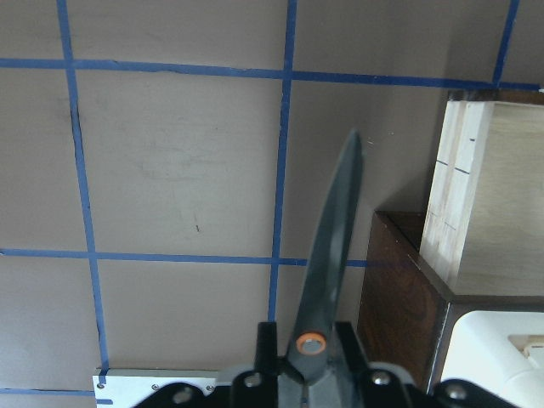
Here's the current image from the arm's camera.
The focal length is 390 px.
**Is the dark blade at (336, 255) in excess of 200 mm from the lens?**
No

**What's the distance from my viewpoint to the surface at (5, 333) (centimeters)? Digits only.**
55.9

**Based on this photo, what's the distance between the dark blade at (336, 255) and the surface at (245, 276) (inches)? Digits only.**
16.5

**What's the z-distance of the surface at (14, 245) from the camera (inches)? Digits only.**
20.1

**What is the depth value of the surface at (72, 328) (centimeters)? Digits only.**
56.0

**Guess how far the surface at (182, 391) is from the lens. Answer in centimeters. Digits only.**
10.4

